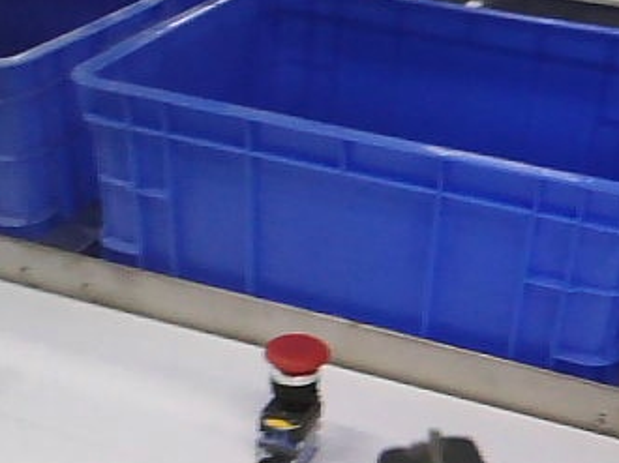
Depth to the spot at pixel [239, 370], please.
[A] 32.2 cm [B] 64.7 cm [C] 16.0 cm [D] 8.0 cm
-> [B] 64.7 cm
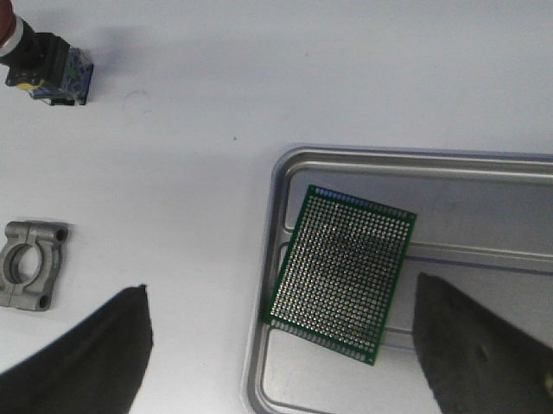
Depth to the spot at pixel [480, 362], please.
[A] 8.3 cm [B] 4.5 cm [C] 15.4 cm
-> [A] 8.3 cm
